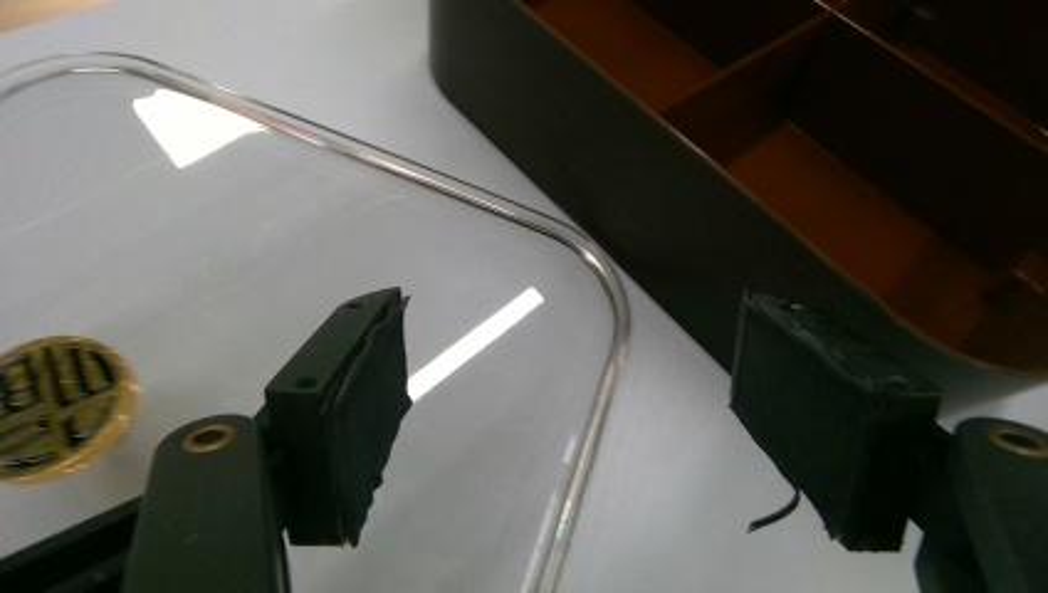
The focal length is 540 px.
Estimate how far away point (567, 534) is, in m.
0.15
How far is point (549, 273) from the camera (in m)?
0.20
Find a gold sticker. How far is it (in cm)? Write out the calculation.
Location: (55, 403)
Edge pixels: (70, 337), (70, 473)
Span in pixels = 473 - 337 = 136 px
Real span ≈ 3.1 cm
Distance from the camera = focal length * real span / span in pixels = 540 * 3.1 / 136 = 12.3 cm
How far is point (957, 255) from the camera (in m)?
0.23
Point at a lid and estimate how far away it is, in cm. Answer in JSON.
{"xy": [250, 248], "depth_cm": 18.3}
